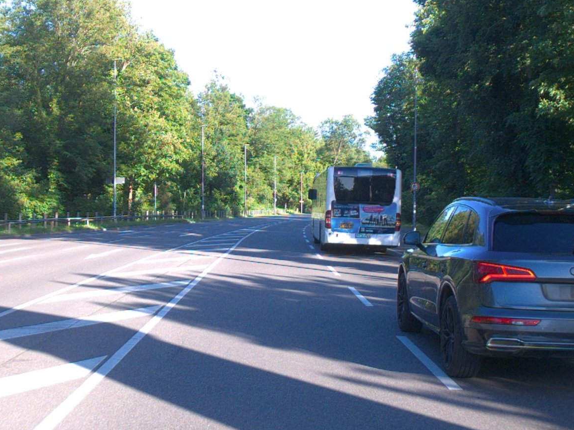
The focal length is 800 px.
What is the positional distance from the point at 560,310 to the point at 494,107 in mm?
28784

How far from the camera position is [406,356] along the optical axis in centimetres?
874

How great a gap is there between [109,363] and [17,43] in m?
52.2

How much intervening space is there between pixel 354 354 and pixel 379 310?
3.88m

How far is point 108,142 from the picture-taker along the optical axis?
61951 millimetres

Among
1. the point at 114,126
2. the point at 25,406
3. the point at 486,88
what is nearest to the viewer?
the point at 25,406

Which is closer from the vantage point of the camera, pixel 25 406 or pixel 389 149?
pixel 25 406

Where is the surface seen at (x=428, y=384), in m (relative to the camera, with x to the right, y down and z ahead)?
(1.27, 1.46, 7.30)

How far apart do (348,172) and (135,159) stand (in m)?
41.1

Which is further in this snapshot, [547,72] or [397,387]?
[547,72]

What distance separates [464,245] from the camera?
808 cm

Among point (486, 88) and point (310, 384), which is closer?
point (310, 384)

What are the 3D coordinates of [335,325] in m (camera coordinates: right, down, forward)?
(0.65, 1.43, 10.92)

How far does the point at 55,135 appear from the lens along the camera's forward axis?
56904 millimetres

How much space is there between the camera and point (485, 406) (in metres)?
6.47

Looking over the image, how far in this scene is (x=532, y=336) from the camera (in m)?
6.37

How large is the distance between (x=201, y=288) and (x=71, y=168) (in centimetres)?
4534

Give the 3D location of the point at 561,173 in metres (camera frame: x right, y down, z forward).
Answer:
(10.32, -1.50, 30.56)

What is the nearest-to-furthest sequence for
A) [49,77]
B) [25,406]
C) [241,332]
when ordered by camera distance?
[25,406] → [241,332] → [49,77]

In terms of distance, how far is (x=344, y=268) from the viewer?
21.7 metres

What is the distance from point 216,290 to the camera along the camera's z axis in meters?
14.9

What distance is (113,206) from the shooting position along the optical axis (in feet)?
208

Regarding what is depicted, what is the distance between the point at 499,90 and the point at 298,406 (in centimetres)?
3040
